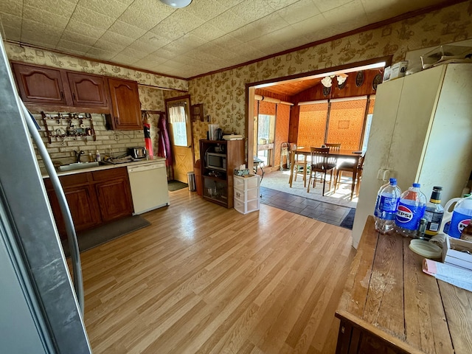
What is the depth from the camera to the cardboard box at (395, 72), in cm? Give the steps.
Opposite edges: (382, 80), (408, 61)
Physical size across the line of sight ≈ 29.6 cm
Size in the image = sqrt((408 - 382)^2 + (80 - 61)^2) = 32 px
Focal length ≈ 190 px
Distance = focal length * physical size / size in the image = 190 * 29.6 / 32 = 175.8 cm
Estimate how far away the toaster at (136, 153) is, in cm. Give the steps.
Opposite edges: (127, 152), (146, 152)
Physical size across the line of sight ≈ 36.7 cm
Size in the image = 146 - 127 = 19 px
Distance = focal length * physical size / size in the image = 190 * 36.7 / 19 = 367.0 cm
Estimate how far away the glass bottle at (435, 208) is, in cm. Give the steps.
Opposite edges: (440, 186), (427, 238)
Physical size across the line of sight ≈ 30.9 cm
Size in the image = sqrt((440 - 427)^2 + (238 - 186)^2) = 54 px
Distance = focal length * physical size / size in the image = 190 * 30.9 / 54 = 108.7 cm
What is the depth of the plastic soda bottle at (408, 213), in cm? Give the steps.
Opposite edges: (418, 183), (403, 236)
Physical size across the line of sight ≈ 33.6 cm
Size in the image = sqrt((418 - 403)^2 + (236 - 183)^2) = 55 px
Distance = focal length * physical size / size in the image = 190 * 33.6 / 55 = 116.1 cm
